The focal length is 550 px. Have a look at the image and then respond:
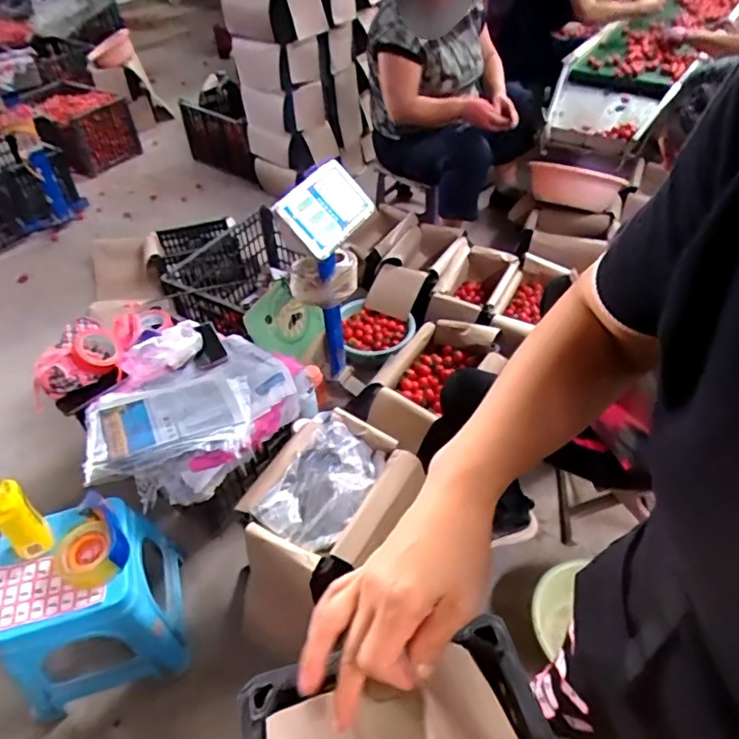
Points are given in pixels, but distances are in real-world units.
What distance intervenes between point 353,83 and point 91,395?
1.841 m

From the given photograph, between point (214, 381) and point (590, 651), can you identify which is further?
point (214, 381)

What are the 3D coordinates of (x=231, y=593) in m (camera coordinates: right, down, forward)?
(-0.310, 0.503, 1.243)

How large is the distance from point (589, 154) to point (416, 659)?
7.115 ft

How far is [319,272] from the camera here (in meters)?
1.325

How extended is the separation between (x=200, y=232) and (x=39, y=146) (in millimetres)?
645

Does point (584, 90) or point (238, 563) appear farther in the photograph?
point (584, 90)

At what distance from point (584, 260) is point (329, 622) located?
1847mm

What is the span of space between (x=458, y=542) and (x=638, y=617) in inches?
8.06

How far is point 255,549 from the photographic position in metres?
0.985

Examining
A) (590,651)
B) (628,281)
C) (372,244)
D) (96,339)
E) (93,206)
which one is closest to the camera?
(628,281)

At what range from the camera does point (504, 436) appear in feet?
1.198

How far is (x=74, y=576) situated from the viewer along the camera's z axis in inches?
37.57

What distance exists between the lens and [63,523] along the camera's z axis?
1083mm

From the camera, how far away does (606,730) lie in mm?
600

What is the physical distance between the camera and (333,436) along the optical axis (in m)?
1.149

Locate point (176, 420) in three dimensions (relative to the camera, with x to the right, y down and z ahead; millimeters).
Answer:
(-399, 106, 1145)

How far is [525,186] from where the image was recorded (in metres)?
2.399

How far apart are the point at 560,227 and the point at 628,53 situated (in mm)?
915

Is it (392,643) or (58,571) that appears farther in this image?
(58,571)

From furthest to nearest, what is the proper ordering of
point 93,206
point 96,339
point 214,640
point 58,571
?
point 93,206
point 96,339
point 214,640
point 58,571

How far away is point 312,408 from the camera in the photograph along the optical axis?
1.563 meters

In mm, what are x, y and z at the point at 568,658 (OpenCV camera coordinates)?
(225, 326, 625)
